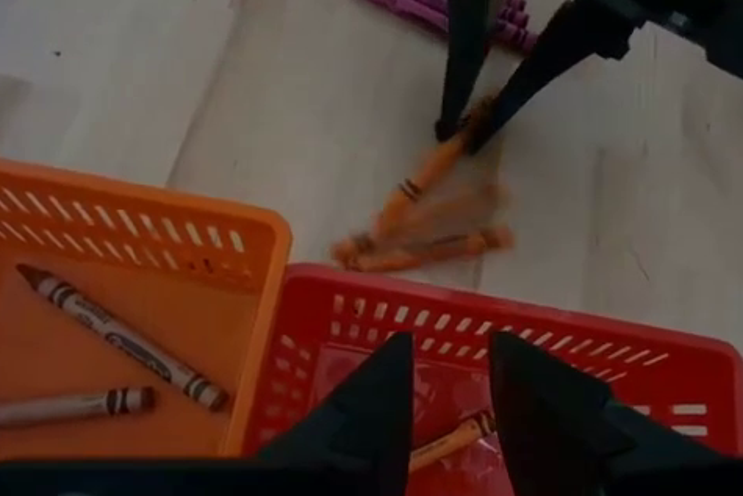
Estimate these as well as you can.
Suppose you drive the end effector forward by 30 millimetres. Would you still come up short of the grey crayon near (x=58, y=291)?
Yes.
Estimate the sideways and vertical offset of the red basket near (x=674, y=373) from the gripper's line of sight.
Right 86 millimetres, then down 43 millimetres.
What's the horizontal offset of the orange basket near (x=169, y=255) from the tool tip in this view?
Left 98 millimetres.
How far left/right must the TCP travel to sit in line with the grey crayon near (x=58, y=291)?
Left 143 millimetres.
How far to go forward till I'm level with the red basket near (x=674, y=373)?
Approximately 64 millimetres.
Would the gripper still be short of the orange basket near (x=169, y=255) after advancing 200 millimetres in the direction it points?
No.
